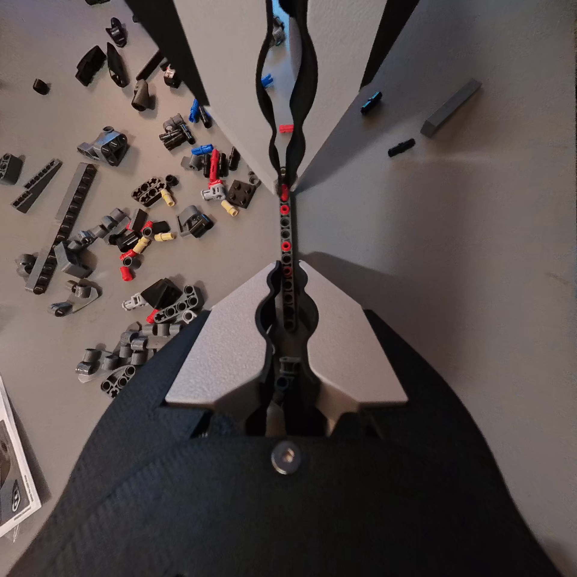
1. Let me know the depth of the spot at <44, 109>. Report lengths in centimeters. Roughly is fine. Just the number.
21
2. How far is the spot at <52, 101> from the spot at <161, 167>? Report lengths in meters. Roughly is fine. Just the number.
0.13
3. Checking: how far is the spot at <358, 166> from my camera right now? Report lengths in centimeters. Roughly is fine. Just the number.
16
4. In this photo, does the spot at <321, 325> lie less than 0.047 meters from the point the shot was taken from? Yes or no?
no
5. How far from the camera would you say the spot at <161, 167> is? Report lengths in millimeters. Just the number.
181
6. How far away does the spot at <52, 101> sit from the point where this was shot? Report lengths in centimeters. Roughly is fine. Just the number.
21
